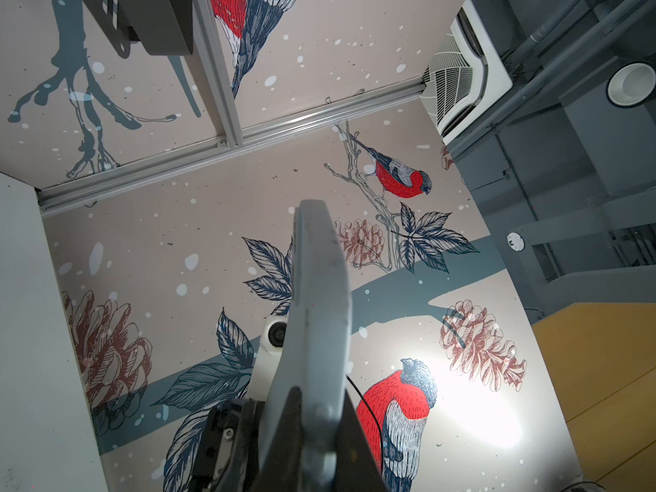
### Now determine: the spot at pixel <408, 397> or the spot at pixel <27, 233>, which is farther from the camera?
The spot at pixel <408, 397>

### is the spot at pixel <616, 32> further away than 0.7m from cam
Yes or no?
Yes

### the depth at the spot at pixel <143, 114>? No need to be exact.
About 0.50m

